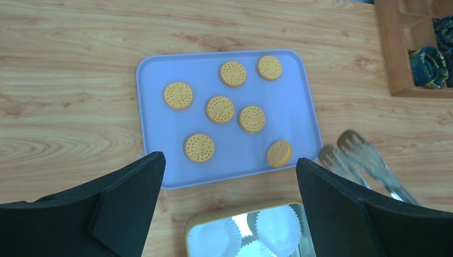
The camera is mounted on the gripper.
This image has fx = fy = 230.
Query: The left gripper takes the lilac tray at pixel (x=280, y=96) and the right gripper takes the cookie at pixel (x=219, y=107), both held across their width. Which gripper is closed further, right arm or left arm?
Result: right arm
Query: To describe the cookie compared to the lilac tray at pixel (x=280, y=96) in real life, which word is inaccurate, smaller or bigger?
Result: bigger
